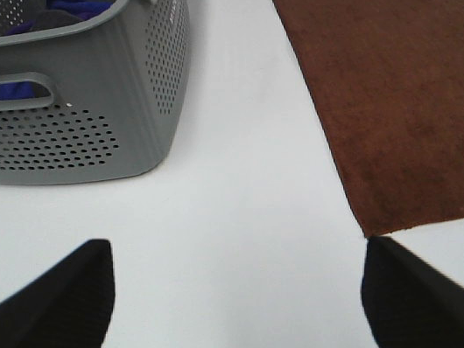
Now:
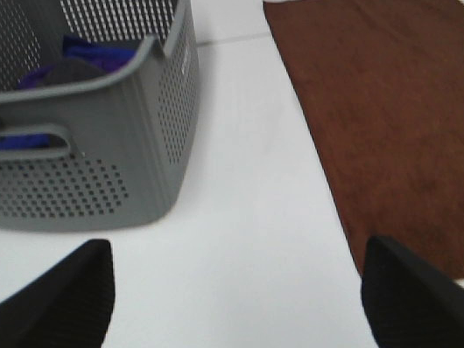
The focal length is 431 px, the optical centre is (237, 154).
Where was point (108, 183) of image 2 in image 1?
[97, 134]
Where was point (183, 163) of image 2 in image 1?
[175, 115]
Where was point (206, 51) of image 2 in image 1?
[197, 2]
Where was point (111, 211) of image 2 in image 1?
[102, 163]
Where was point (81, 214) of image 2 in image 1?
[71, 167]
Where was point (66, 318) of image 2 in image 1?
on the gripper
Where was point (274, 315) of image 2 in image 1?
[270, 261]
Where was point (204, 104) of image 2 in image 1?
[195, 57]
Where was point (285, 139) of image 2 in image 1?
[280, 90]
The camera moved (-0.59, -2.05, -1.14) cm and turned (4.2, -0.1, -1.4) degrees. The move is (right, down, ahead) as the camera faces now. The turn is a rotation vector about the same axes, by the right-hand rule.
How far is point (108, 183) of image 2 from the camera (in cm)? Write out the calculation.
Same point in image 1: (97, 134)
Lens distortion: small
Corrected for the turn = (97, 134) rotated by (-4.2, 0.1, 1.4) degrees = (98, 162)
Disparity in y = 162 - 183 = -21 px
Pixels from centre = 162 - 154 = 8 px
Depth = (focal length * move down - pixels from centre * move ahead) / disparity = (431 * (-2.05) - 8 * (-1.14)) / (-21) = (-883.55 - (-9.12)) / (-21) = -874.43 / (-21) = 41.6 cm
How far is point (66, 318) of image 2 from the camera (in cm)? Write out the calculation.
Same point in image 1: it moves with the camera, so can't triangulate
Depth by eye: about 9.1 cm
